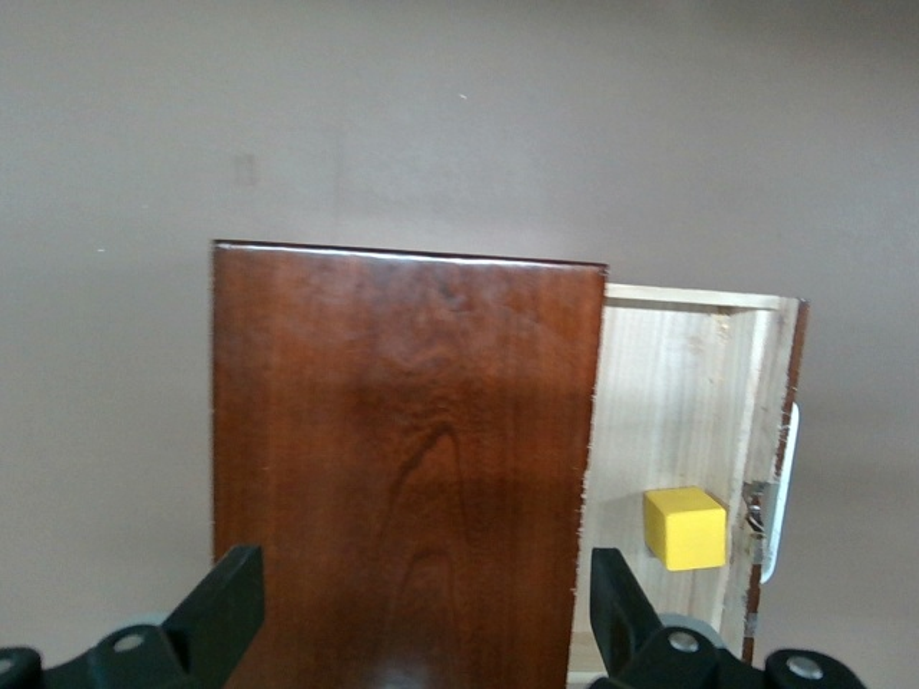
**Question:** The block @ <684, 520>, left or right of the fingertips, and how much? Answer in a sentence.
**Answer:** In the left-right direction, the block @ <684, 520> is displaced from the claw by 184 millimeters right.

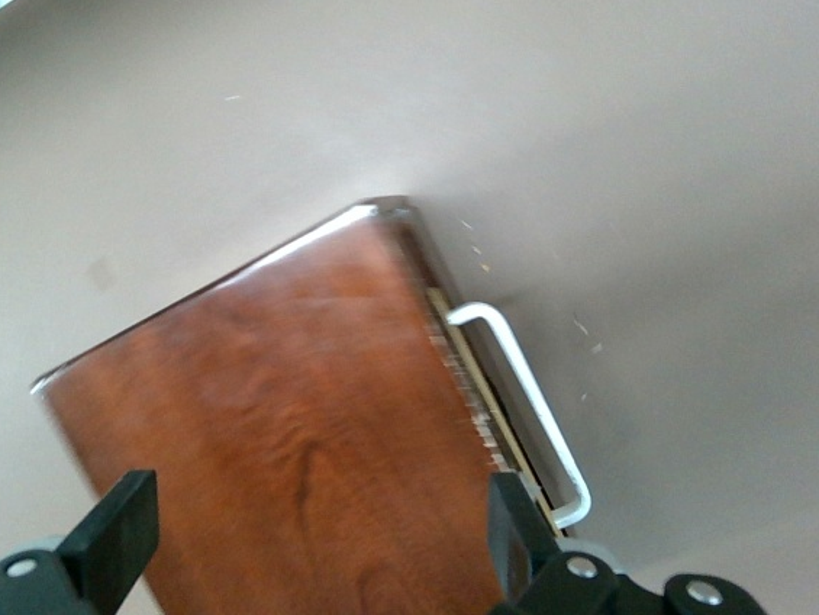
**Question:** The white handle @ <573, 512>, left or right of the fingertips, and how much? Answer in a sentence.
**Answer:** In the left-right direction, the white handle @ <573, 512> is displaced from the claw by 153 millimeters right.

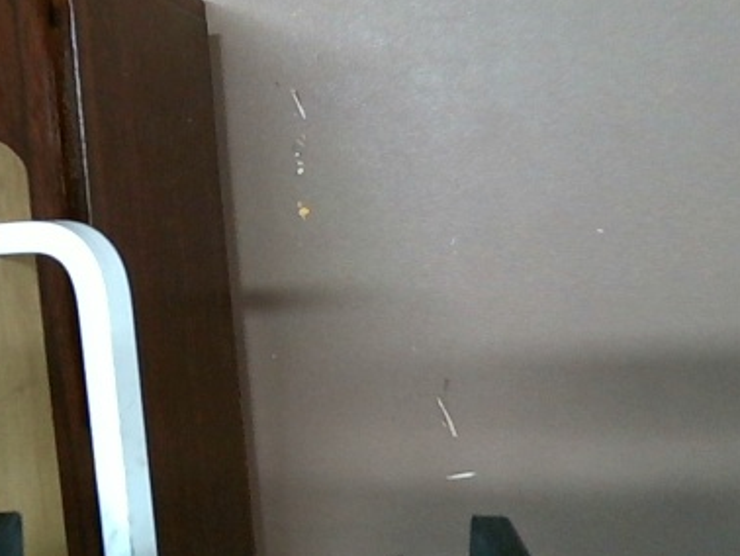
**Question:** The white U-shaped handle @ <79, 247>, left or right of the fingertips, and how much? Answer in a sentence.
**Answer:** In the left-right direction, the white U-shaped handle @ <79, 247> is displaced from the claw by 38 millimeters left.

